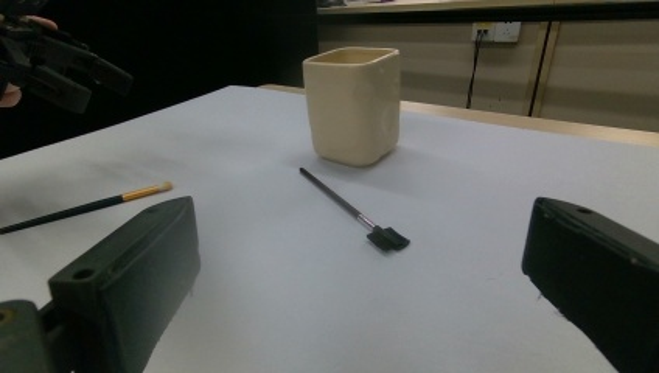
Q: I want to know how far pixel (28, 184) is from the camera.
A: approximately 0.410 meters
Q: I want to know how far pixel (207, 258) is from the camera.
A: approximately 0.265 meters
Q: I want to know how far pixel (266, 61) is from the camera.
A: approximately 1.396 meters
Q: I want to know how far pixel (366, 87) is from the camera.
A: approximately 0.318 meters
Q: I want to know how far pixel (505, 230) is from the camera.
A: approximately 0.259 meters
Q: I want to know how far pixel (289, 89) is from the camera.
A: approximately 0.767 meters
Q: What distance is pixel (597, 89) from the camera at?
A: approximately 1.214 meters
